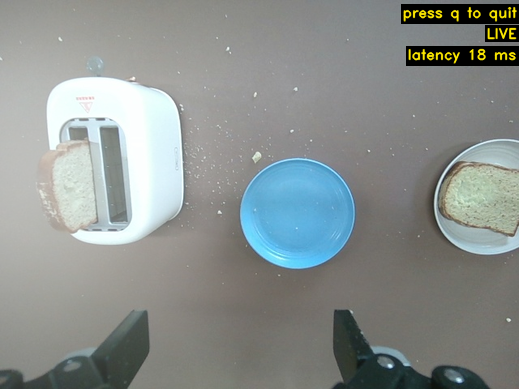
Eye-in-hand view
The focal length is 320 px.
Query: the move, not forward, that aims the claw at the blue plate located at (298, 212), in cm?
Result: 7.4 cm to the right, then 0.1 cm up
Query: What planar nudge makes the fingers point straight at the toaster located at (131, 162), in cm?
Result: 15.9 cm to the left, then 8.7 cm up
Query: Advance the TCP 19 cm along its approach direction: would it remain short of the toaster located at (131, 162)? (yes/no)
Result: Yes
